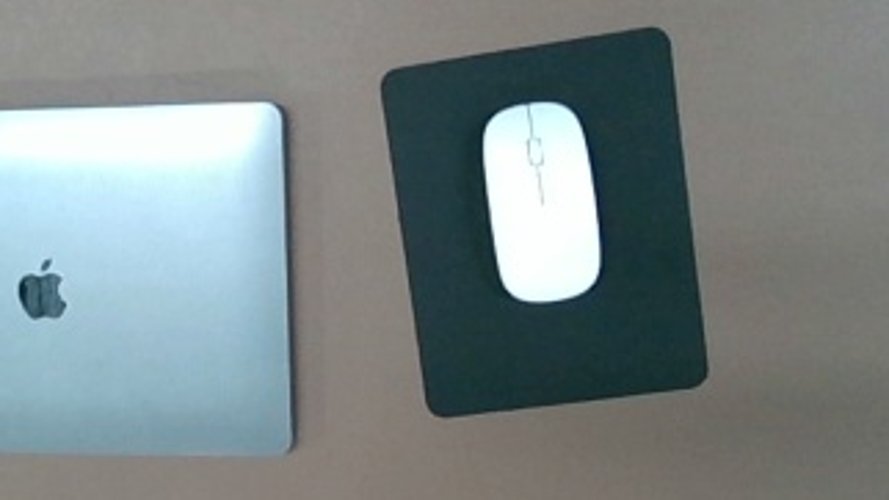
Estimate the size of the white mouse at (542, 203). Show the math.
Real size ~ 11.2 cm
Edges: (528, 102), (556, 299)
Size in pixels = sqrt((556 - 528)**2 + (299 - 102)**2) = 199 px
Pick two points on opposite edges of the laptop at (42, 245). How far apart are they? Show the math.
Real size ~ 21.0 cm
Edges: (39, 110), (48, 450)
Size in pixels = sqrt((48 - 39)**2 + (450 - 110)**2) = 340 px
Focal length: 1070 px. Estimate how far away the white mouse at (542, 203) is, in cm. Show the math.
Depth = focal length * real size / size in pixels = 1070 * 11.2 / 199 = 60.2 cm
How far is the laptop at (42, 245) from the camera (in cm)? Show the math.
Depth = focal length * real size / size in pixels = 1070 * 21.0 / 340 = 66.1 cm
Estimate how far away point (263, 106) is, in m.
0.622
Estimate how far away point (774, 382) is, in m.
0.617
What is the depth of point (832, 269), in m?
0.606
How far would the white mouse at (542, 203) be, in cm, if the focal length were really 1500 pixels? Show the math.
Depth = focal length * real size / size in pixels = 1500 * 11.2 / 199 = 84.4 cm
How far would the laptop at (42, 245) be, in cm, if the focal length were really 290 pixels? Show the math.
Depth = focal length * real size / size in pixels = 290 * 21.0 / 340 = 17.9 cm
